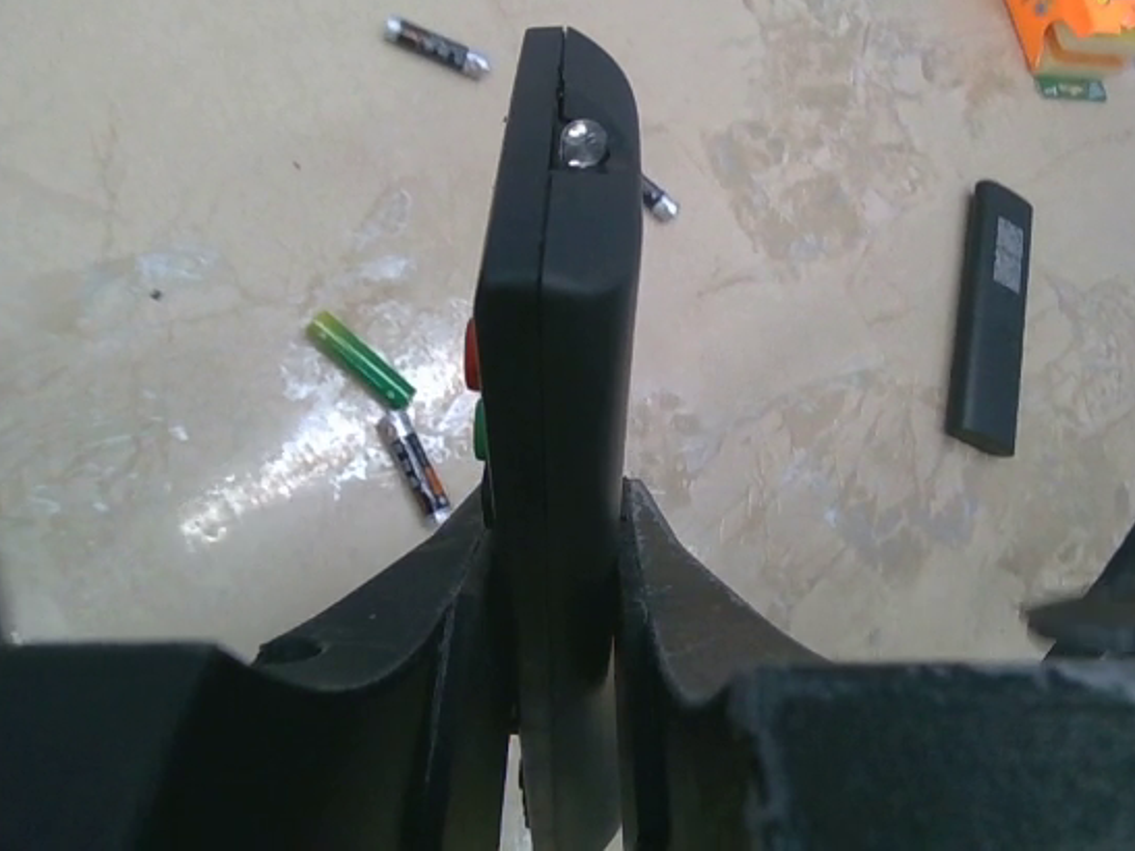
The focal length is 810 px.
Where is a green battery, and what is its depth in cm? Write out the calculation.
Position in the image: (324, 331)
Edges: (313, 319), (410, 404)
Span in the image = sqrt((410 - 313)^2 + (404 - 319)^2) = 129 px
Real span: about 4.4 cm
Distance = focal length * real span / span in the image = 810 * 4.4 / 129 = 27.6 cm
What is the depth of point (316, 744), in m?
0.045
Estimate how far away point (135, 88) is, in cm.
28.2
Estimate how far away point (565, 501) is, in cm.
8.1
